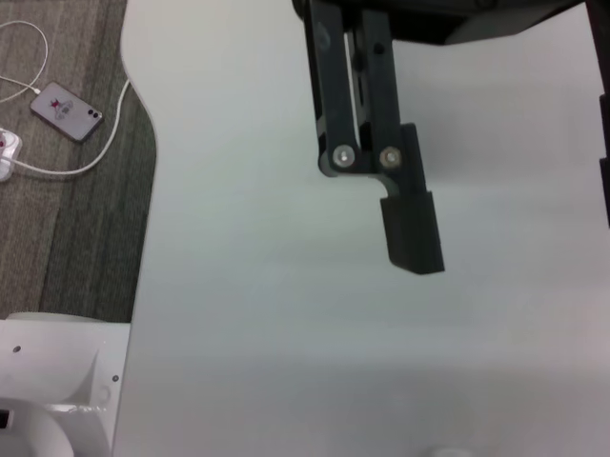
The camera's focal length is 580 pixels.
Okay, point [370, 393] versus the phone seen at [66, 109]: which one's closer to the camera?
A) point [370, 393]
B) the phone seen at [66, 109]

A)

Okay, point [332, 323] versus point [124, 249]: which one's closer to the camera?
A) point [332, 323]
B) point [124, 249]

A)

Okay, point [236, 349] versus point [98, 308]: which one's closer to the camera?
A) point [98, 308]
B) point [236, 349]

B)

